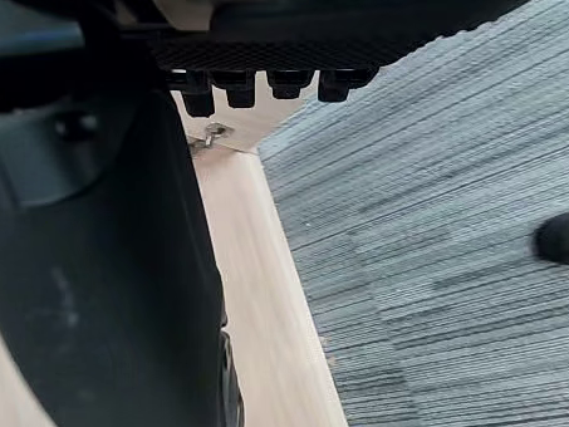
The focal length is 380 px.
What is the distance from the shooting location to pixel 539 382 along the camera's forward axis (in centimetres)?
51.7

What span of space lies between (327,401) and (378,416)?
84mm

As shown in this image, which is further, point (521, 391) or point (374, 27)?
point (521, 391)

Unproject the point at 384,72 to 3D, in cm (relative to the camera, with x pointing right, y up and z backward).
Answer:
(16.3, 23.1, -60.7)

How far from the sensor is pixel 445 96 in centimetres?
56.3

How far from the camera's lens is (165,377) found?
69mm

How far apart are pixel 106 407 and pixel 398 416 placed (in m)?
0.634

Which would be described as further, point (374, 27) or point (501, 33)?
point (501, 33)

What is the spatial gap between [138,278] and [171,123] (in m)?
0.026

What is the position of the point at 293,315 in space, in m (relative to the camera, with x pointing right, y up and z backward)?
(0.013, -0.165, -0.632)

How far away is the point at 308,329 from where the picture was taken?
640 mm

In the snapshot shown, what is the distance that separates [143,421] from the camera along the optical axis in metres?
0.074

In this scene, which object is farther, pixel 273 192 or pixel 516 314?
pixel 273 192

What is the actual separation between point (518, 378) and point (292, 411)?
32.5cm

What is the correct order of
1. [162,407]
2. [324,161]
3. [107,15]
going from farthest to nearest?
[324,161], [162,407], [107,15]

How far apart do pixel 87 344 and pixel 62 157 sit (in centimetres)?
3.2

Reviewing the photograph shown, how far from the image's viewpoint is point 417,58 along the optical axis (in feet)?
1.908

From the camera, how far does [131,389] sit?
6.9 centimetres

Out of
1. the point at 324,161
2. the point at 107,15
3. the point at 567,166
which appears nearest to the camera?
the point at 107,15

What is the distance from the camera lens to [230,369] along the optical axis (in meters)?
0.095

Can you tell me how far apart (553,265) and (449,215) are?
137 millimetres

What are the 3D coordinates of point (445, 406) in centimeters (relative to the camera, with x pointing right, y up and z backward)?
(23.0, -27.5, -57.4)

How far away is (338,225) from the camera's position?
0.650 metres
